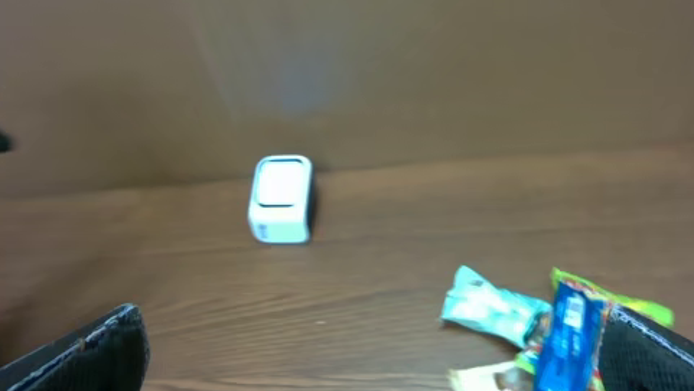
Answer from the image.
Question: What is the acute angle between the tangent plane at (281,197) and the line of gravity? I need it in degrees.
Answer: 73

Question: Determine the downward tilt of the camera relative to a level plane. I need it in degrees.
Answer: 45

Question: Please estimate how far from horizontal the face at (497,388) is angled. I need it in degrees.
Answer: 13

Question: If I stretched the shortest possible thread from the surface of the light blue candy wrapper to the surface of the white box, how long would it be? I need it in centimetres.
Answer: 23

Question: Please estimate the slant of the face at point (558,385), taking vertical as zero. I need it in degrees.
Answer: 78

